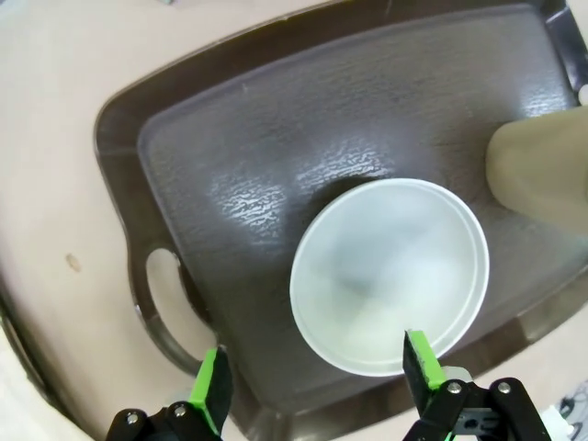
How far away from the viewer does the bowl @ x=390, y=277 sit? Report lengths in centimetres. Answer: It's about 20.7 cm away.
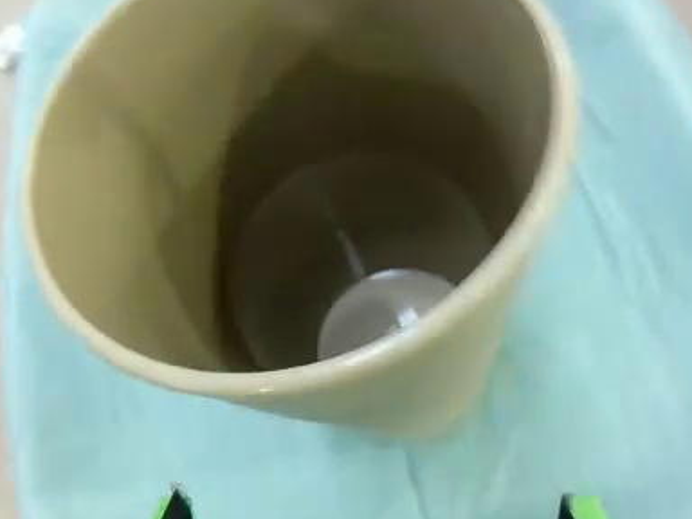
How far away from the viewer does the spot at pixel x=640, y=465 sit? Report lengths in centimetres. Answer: It's about 19.8 cm away.
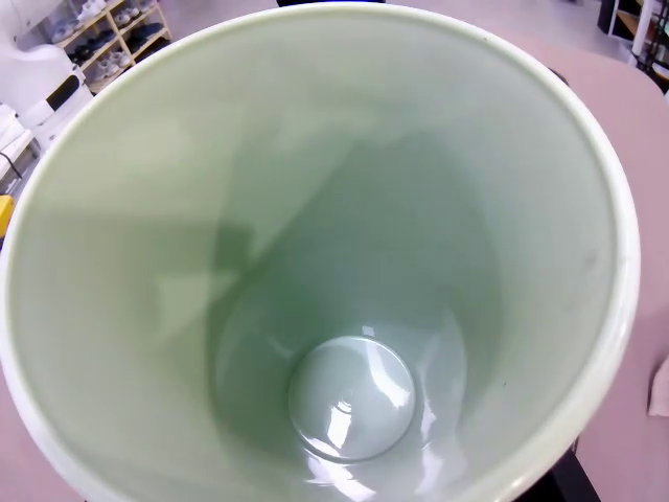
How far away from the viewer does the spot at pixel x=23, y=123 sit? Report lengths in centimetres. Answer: It's about 37.4 cm away.
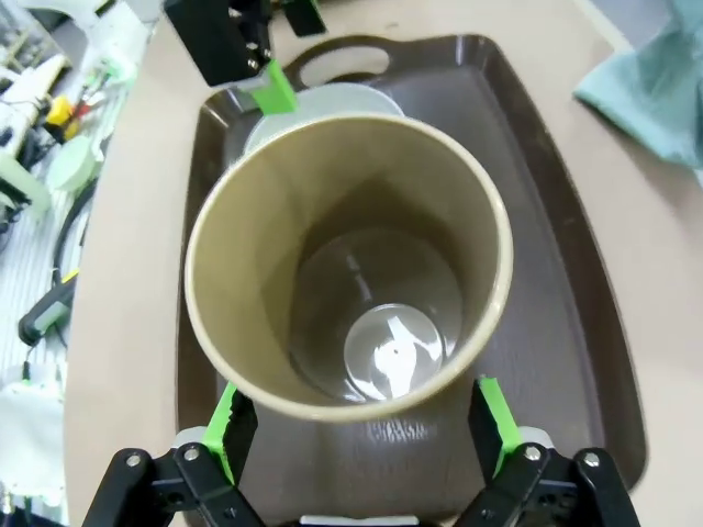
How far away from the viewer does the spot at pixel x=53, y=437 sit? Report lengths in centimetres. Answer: It's about 37.3 cm away.
